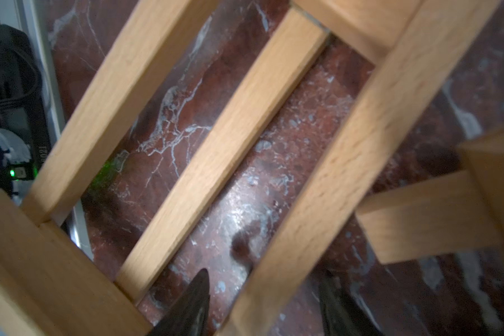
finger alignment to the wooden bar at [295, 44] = right by 1 cm, then up by 10 cm
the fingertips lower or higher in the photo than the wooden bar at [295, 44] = lower
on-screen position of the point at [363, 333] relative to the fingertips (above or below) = below
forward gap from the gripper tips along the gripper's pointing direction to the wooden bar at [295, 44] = 3 cm
